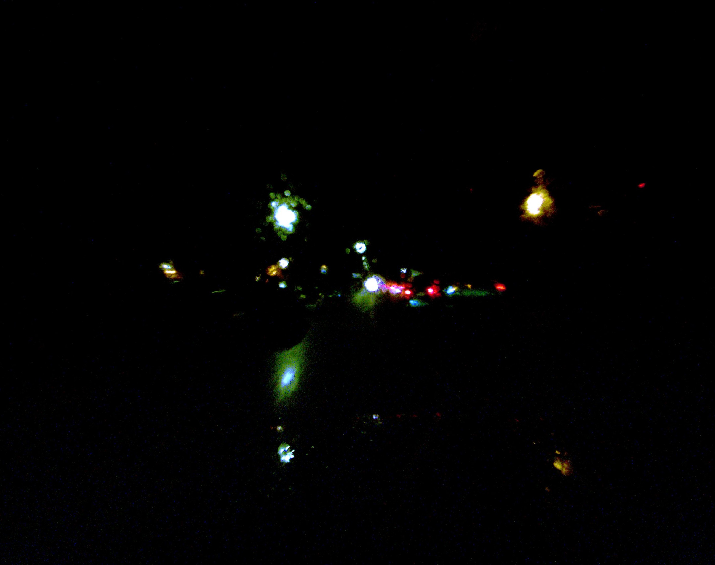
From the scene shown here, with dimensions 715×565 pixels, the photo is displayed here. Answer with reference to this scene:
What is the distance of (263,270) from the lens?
57422 millimetres

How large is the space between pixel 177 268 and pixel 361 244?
43.4 m

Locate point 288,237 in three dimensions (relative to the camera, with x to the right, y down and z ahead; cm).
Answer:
(-1592, -1072, 5656)

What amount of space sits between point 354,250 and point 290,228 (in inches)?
652

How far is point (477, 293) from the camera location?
2205 cm

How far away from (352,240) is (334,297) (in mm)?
34140

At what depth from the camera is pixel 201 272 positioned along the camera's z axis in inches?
2323

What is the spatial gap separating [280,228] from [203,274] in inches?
828

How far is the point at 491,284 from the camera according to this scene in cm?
2190

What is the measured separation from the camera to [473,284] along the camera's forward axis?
23.4m

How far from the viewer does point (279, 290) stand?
9.32 metres

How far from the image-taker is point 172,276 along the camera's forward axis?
5896 centimetres

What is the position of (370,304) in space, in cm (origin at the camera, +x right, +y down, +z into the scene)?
(86, 141, 1861)

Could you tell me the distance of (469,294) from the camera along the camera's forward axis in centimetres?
2223

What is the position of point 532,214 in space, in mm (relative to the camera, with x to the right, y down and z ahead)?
(19741, -8012, 28588)

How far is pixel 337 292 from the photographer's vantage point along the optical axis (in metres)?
24.4
